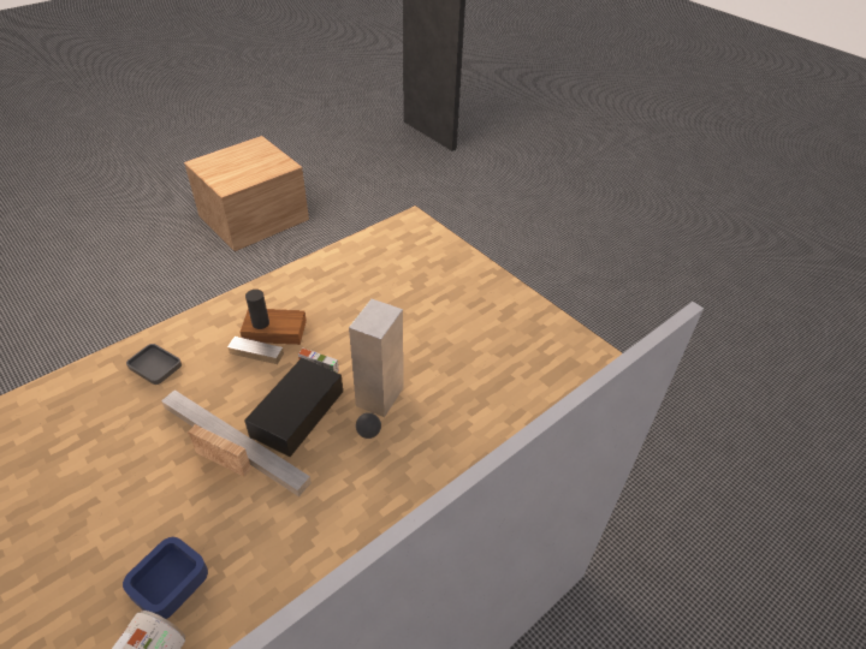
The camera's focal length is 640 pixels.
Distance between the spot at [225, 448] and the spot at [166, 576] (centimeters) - 17.9 centimetres
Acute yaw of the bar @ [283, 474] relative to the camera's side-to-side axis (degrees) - 33 degrees
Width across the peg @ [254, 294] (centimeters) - 3.1 centimetres
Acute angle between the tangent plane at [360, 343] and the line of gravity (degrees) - 0 degrees
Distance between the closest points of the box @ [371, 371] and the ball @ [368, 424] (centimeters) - 1.7 centimetres
